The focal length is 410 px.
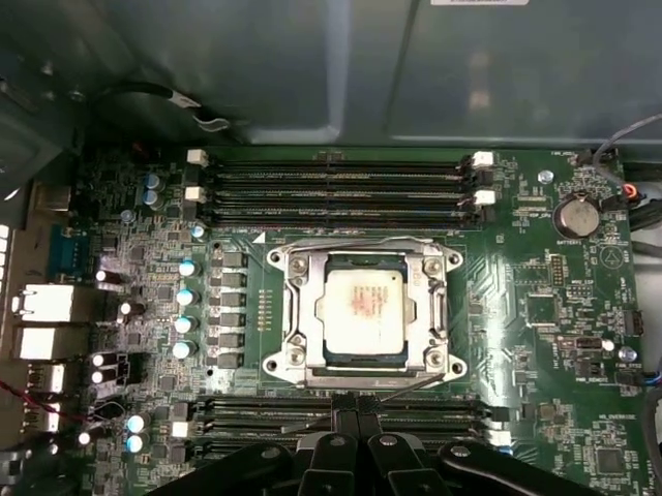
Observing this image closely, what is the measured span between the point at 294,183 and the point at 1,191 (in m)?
0.130

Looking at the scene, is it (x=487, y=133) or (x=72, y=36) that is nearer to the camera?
(x=72, y=36)

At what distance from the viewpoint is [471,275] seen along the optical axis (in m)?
0.215

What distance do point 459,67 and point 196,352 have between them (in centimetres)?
18.0

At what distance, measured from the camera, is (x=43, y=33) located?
0.143 m

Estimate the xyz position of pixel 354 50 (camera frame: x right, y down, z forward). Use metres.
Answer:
(0.008, -0.075, 0.149)

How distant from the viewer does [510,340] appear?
0.209 metres

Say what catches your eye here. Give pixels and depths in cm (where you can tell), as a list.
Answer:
- thin springy wire lever [418, 385]
- cpu cover [301, 310]: 20.8 cm

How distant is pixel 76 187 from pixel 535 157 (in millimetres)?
252

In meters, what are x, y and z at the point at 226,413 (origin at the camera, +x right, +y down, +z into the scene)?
(-0.052, 0.080, 0.203)

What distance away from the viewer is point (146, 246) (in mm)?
219

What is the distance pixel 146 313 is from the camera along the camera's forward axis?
21.3 centimetres

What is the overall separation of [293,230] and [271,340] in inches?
2.30

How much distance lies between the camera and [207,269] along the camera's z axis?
21.7 cm

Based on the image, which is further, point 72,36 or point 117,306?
point 117,306

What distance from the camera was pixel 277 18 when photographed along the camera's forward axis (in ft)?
0.454

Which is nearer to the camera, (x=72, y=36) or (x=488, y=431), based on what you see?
(x=72, y=36)

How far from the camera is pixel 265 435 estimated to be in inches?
7.90
